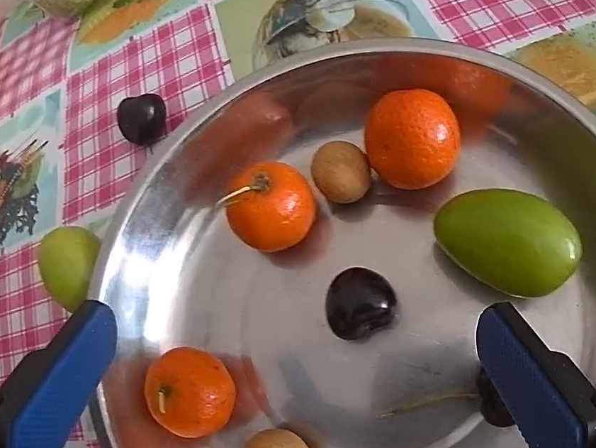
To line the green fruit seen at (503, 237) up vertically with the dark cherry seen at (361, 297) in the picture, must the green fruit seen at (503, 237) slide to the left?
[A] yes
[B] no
[A]
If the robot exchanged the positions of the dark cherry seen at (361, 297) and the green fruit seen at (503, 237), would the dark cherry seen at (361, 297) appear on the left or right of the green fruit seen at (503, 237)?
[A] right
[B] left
[A]
